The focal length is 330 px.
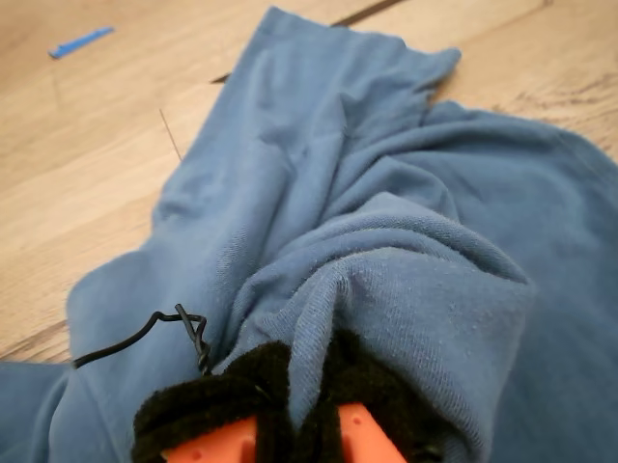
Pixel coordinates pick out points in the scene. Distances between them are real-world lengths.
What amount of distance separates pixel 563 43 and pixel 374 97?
0.128m

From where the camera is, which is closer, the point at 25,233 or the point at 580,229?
the point at 580,229

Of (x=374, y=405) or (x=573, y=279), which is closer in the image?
(x=374, y=405)

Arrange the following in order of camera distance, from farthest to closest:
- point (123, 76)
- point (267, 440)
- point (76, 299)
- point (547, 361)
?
point (123, 76), point (76, 299), point (547, 361), point (267, 440)

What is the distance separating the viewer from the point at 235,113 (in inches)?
9.69

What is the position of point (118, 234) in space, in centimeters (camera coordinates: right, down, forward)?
(-11.1, 0.3, 22.3)

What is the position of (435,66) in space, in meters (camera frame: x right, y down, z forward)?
(0.104, -0.112, 0.223)

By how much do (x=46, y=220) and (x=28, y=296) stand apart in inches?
2.31

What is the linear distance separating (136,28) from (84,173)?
18.4 cm

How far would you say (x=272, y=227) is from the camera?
189mm

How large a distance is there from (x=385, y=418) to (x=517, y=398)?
0.097m

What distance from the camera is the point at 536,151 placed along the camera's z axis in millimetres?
180

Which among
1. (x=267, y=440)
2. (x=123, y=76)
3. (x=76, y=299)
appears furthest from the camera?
(x=123, y=76)

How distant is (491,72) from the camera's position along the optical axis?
214 millimetres

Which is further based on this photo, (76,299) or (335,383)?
(76,299)

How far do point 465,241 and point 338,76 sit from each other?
0.529 feet

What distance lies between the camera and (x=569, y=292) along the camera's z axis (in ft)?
0.484

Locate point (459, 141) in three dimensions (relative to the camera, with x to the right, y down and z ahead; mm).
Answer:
(104, -52, 193)

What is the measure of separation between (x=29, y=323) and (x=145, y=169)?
0.125 m

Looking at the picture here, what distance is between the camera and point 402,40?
24.3 cm

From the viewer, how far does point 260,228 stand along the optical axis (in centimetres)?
18.3

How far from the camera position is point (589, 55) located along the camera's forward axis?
0.202 meters

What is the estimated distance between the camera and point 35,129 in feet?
0.975
